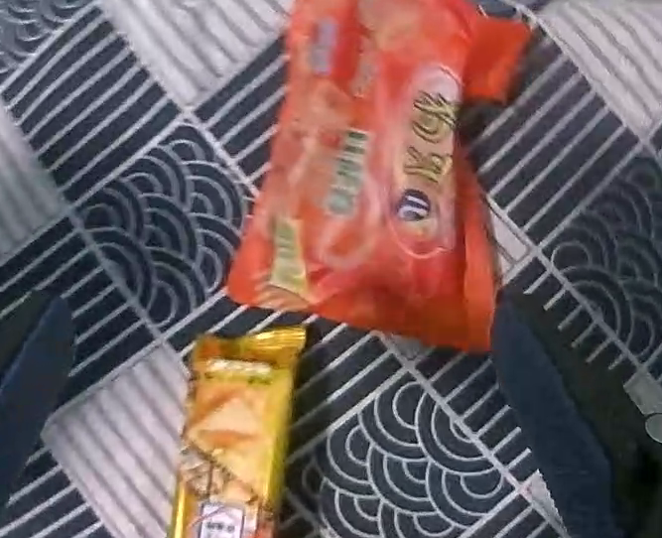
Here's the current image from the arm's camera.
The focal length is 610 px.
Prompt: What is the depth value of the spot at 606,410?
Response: 8.4 centimetres

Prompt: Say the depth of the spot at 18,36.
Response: 25.8 centimetres

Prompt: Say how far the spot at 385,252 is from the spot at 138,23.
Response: 15.3 centimetres

